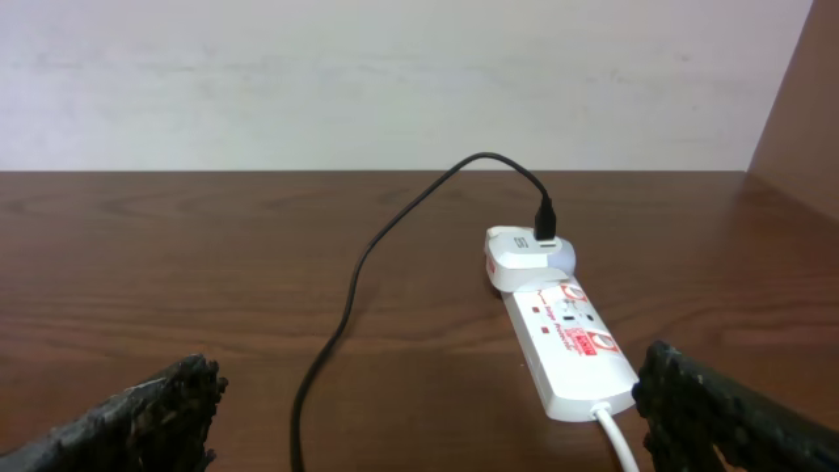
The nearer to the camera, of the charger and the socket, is the socket.
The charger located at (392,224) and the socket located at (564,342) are 22.5cm apart.
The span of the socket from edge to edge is 6.6cm.
